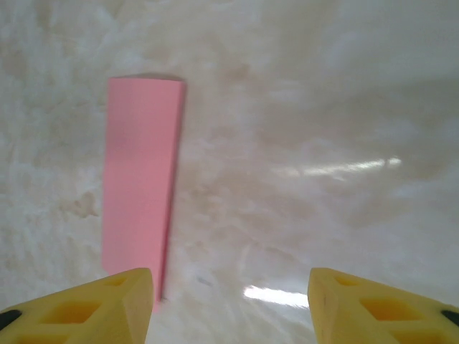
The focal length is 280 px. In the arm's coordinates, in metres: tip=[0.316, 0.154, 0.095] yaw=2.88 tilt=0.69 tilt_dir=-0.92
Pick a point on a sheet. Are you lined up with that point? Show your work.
Sheet: at (140, 186)
Where the gripper would land if it went straight down: (309, 229)
Gap right in the picture ≈ -0.143 m
Gap up in the picture ≈ 0.018 m
Picture right, in the arm's axes = (cos(yaw), sin(yaw)) = (cos(2.88), sin(2.88)) = (-0.966, 0.259)
Picture up, in the arm's axes = (-sin(yaw), cos(yaw)) = (-0.259, -0.966)
Move = gap right · picture right + gap up · picture up = -0.143 · (-0.966, 0.259) + 0.018 · (-0.259, -0.966) = (0.133, -0.054) m
Goal = tip + move = (0.316, 0.154) + (0.133, -0.054) = (0.449, 0.100) m
Length of the move = √(0.133² + (-0.054)²) = 0.144 m
Lined up (within 0.02 m)? 0.144 ≥ 0.02, so no
